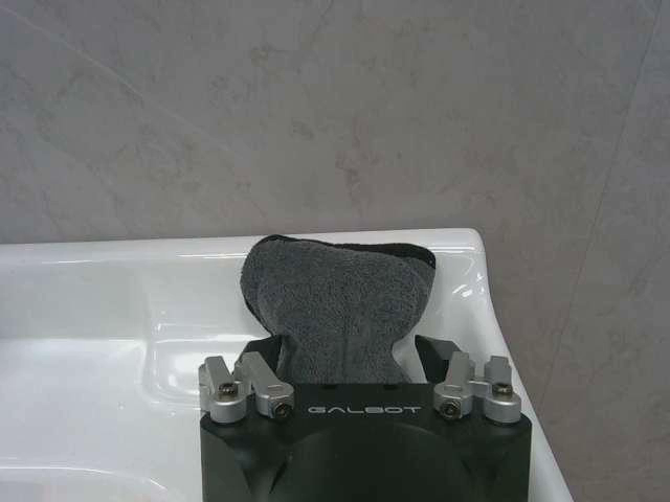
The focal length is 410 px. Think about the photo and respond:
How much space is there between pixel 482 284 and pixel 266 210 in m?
0.142

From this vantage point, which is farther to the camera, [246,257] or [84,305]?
[84,305]

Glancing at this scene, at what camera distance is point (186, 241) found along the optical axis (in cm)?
27.8

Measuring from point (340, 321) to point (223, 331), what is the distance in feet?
0.312

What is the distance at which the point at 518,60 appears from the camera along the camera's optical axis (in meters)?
0.215

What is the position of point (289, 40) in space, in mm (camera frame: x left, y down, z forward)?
(21, -113, 216)

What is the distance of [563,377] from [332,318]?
0.243 meters

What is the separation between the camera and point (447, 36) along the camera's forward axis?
21.1 centimetres

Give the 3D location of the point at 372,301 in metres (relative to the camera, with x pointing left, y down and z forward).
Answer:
(-0.021, 0.025, 0.207)

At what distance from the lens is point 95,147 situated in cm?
25.2

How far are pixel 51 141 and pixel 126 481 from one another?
205mm

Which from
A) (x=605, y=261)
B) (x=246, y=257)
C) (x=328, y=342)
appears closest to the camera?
(x=328, y=342)

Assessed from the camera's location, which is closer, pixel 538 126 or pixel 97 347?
pixel 538 126

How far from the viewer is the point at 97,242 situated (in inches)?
11.21

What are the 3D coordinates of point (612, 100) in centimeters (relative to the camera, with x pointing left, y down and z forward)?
(-15.6, -8.4, 22.3)

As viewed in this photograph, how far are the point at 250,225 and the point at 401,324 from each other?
127 mm

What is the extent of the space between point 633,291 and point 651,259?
0.027 m

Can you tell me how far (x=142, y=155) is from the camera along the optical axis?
0.253 meters

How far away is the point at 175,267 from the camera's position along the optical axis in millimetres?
270

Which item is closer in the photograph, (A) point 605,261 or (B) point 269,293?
(B) point 269,293

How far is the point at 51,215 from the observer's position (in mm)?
279

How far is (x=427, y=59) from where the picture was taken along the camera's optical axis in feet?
0.713

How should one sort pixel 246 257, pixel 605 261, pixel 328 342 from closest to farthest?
pixel 328 342, pixel 246 257, pixel 605 261
